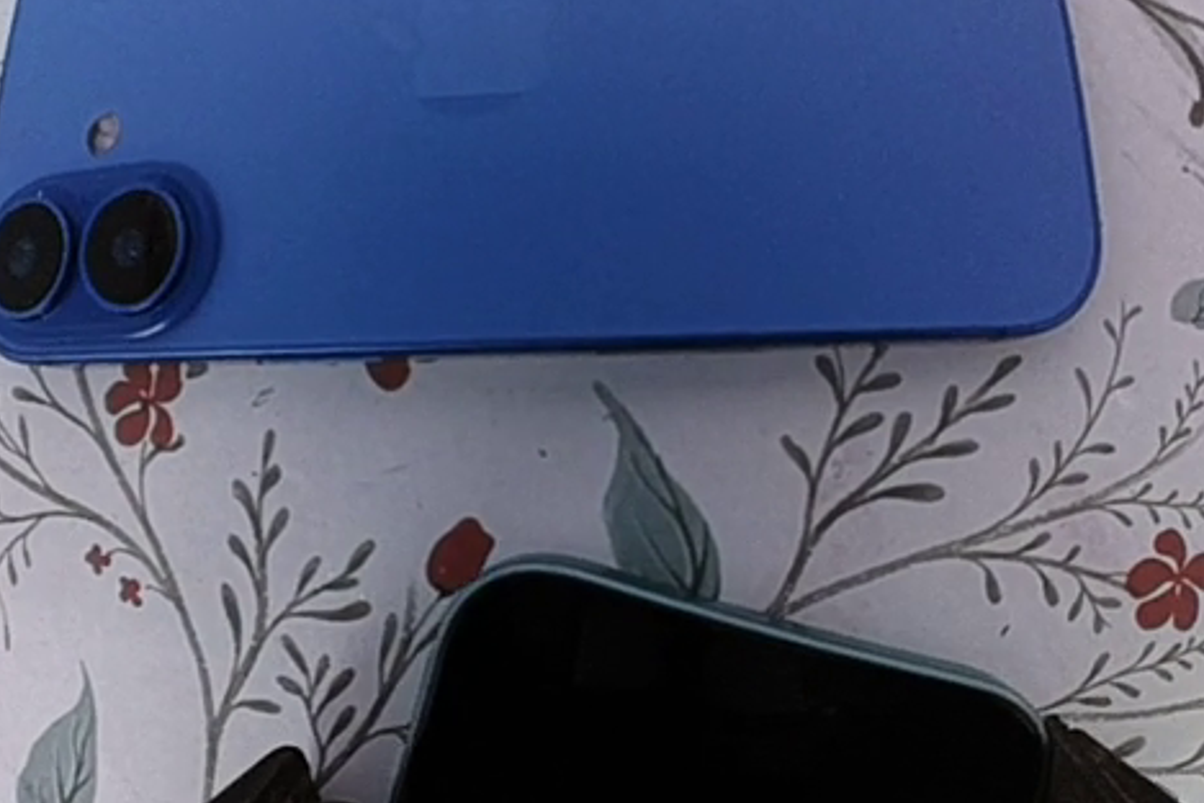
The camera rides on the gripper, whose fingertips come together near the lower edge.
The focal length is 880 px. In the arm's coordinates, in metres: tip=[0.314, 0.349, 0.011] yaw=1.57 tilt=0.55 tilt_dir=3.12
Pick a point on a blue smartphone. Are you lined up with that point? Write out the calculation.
Blue smartphone: pixel (654, 781)
Going straight down, the gripper lands at: (679, 798)
Error right in the image ≈ -0.003 m
Error up in the image ≈ 0.002 m
Image right, in the arm's axes = (cos(yaw), sin(yaw)) = (cos(1.57), sin(1.57)) = (0.001, 1.000)
Image up, in the arm's axes = (-sin(yaw), cos(yaw)) = (-1.000, 0.001)
Move = error right · image right + error up · image up = -0.003 · (0.001, 1.000) + 0.002 · (-1.000, 0.001) = (-0.002, -0.003) m
Target = tip + move = (0.314, 0.349) + (-0.002, -0.003) = (0.312, 0.346) m
Length of the move = √((-0.002)² + (-0.003)²) = 0.004 m
Lined up (within 0.02 m)? 0.004 < 0.02, so yes
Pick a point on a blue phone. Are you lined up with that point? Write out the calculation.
Blue phone: pixel (569, 83)
Going straight down, the gripper lands at: (679, 798)
Error right in the image ≈ -0.010 m
Error up in the image ≈ 0.082 m
Image right, in the arm's axes = (cos(yaw), sin(yaw)) = (cos(1.57), sin(1.57)) = (0.001, 1.000)
Image up, in the arm's axes = (-sin(yaw), cos(yaw)) = (-1.000, 0.001)
Move = error right · image right + error up · image up = -0.010 · (0.001, 1.000) + 0.082 · (-1.000, 0.001) = (-0.082, -0.010) m
Target = tip + move = (0.314, 0.349) + (-0.082, -0.010) = (0.232, 0.339) m
Length of the move = √((-0.082)² + (-0.010)²) = 0.083 m
Lined up (within 0.02 m)? 0.083 ≥ 0.02, so no
